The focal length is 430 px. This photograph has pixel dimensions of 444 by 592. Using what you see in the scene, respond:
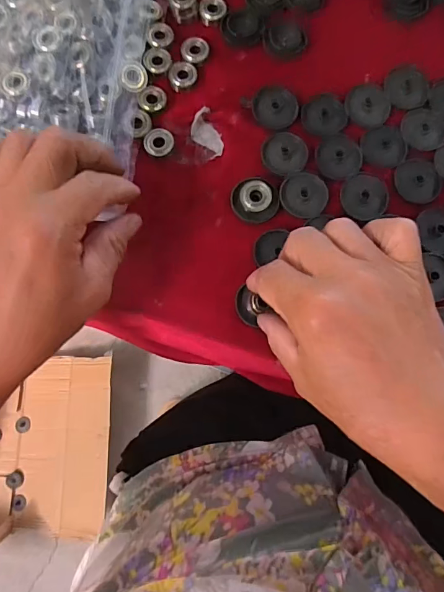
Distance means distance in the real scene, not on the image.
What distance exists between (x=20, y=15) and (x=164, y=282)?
221mm

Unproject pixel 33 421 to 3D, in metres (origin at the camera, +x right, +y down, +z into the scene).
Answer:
(-0.399, 0.266, 0.905)

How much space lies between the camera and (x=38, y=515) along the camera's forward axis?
862 millimetres

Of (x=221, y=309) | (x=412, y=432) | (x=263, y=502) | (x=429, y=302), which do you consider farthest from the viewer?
(x=263, y=502)

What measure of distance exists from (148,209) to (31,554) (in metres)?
0.900

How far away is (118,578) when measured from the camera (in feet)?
0.991

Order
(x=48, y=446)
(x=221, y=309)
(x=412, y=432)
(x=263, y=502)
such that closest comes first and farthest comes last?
(x=412, y=432), (x=221, y=309), (x=263, y=502), (x=48, y=446)

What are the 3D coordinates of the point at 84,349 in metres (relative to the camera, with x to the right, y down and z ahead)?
(-0.307, 0.119, 0.950)

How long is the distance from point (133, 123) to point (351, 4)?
0.653 feet

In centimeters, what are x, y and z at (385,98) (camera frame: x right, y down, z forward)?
(12.1, -14.6, 31.6)

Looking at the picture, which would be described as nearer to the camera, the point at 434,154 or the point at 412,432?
the point at 412,432

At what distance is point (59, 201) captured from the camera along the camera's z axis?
0.698ft

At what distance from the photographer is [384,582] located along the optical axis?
267 millimetres

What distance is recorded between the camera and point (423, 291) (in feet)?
0.711

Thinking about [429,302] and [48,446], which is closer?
[429,302]

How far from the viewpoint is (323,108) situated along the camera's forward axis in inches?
12.30

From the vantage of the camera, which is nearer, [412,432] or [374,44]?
[412,432]

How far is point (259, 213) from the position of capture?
11.60 inches

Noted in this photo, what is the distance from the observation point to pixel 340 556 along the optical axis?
0.810 ft

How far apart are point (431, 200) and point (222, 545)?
0.923 feet

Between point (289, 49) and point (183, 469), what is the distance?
0.357 m

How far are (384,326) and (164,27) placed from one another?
277mm

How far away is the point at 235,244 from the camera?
291 millimetres
